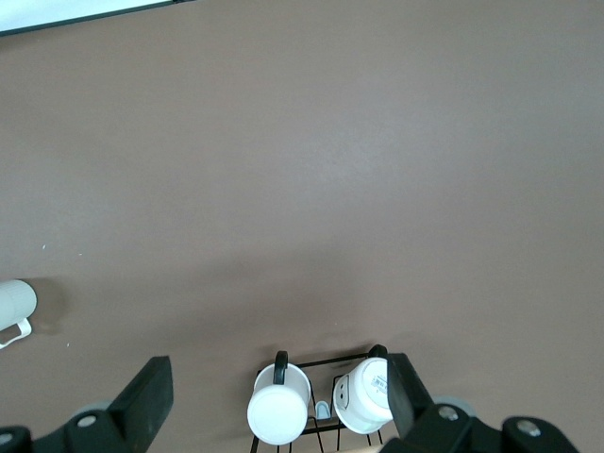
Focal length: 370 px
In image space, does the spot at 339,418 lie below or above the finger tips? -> below
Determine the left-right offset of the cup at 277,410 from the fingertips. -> left 0.023m
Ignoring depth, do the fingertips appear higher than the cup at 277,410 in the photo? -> yes
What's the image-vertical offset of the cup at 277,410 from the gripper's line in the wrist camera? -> down 0.235m
